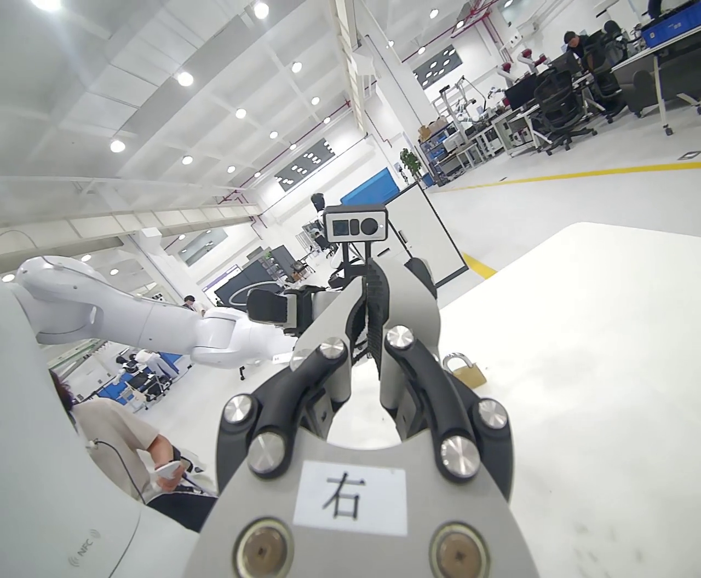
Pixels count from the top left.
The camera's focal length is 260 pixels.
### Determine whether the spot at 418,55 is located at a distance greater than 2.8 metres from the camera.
yes

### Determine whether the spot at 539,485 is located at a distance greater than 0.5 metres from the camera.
no

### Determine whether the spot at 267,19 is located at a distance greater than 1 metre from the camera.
yes

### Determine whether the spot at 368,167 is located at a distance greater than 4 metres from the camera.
yes

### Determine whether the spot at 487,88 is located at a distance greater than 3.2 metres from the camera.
yes

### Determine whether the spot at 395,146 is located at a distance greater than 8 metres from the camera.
no

